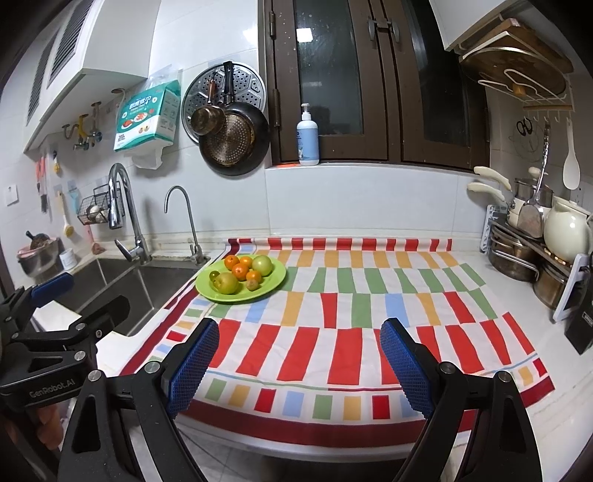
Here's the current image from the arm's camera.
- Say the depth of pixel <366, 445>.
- 7.2 in
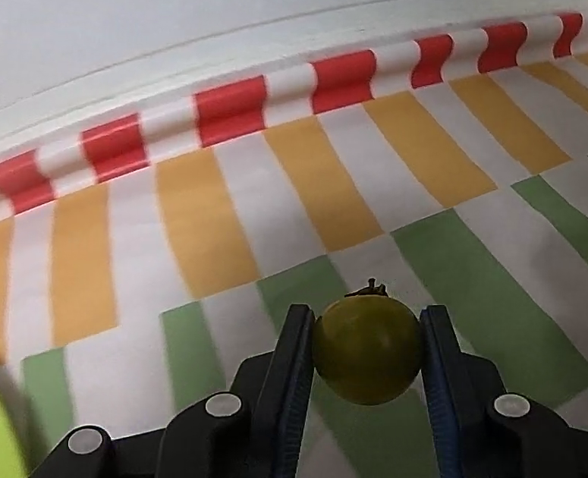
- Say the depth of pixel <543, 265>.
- 8.0 in
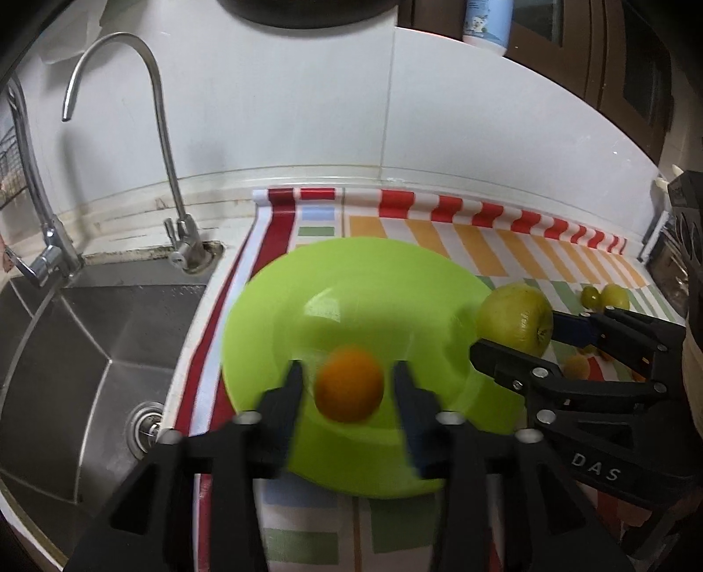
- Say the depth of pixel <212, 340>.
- 7.5 in
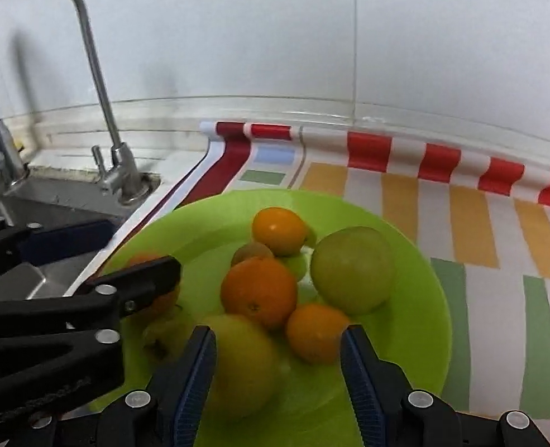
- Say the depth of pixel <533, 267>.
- 8.4 in
